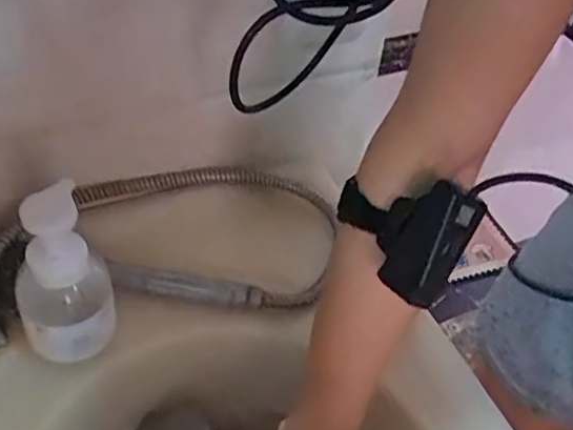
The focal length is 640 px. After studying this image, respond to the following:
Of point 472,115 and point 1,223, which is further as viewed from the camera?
point 1,223

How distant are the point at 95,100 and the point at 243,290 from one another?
200 mm

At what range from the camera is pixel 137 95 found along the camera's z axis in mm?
518

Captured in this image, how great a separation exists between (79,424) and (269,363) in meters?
0.171

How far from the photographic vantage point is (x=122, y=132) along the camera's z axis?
0.550m

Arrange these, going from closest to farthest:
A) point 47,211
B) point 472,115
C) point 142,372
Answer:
point 472,115 → point 47,211 → point 142,372

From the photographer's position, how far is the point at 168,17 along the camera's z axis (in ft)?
1.564

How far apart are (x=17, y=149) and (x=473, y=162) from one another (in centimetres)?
36.4

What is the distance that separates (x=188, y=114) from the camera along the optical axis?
57.4 centimetres

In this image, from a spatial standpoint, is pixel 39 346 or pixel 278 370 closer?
pixel 39 346

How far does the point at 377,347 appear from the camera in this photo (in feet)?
1.407

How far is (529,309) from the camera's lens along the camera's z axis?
20.97 inches

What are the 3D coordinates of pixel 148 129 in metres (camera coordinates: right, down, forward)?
(-0.122, -0.075, 0.564)

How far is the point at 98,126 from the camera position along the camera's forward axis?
1.745 feet

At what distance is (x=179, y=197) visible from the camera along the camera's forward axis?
636 millimetres

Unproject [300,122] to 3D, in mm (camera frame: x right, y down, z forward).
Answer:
(14, -96, 665)

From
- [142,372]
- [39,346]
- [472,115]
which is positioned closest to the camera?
[472,115]

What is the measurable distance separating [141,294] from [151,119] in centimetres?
15.3

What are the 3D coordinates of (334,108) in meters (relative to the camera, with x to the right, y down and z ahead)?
(0.051, -0.112, 0.681)

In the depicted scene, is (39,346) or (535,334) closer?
(39,346)

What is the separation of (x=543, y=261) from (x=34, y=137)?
429mm

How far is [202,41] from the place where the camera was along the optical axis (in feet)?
1.722

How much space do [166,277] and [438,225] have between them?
0.291 metres
